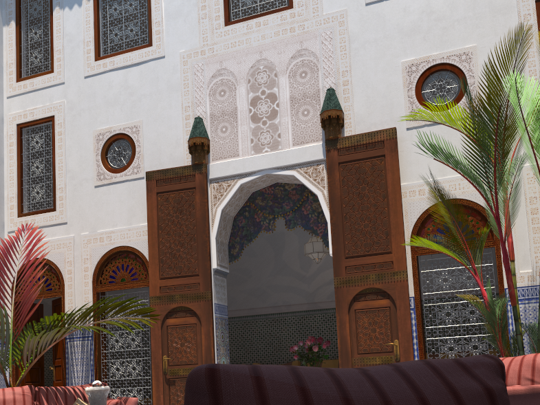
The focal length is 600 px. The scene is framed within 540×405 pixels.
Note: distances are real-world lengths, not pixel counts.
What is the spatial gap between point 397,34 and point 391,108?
61 cm

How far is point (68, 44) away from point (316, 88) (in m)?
2.69

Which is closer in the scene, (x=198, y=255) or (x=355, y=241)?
(x=355, y=241)

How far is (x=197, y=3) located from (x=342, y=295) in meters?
3.05

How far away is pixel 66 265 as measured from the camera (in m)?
5.76

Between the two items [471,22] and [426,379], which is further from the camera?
[471,22]

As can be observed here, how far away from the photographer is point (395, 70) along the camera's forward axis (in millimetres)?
5077

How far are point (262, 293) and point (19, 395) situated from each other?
3.66m

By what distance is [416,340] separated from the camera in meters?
4.46

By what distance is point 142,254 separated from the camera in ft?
18.1

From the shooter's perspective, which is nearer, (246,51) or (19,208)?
(246,51)

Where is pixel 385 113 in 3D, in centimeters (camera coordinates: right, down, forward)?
(92, -70, 502)

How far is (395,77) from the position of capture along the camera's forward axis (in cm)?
506

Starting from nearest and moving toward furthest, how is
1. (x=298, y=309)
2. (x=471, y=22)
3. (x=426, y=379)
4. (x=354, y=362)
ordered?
(x=426, y=379)
(x=354, y=362)
(x=471, y=22)
(x=298, y=309)

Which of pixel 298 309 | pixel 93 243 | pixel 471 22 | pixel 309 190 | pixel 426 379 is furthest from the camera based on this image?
pixel 298 309

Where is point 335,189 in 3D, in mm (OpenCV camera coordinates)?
(524, -99, 4928)

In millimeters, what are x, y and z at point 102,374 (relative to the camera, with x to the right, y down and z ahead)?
(-1559, 1582, 5430)

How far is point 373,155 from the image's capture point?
4.88m

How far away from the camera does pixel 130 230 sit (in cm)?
560

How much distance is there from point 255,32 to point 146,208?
1821 millimetres

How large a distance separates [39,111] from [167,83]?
4.76 feet

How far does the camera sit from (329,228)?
4929 millimetres

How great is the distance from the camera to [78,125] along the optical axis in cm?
610
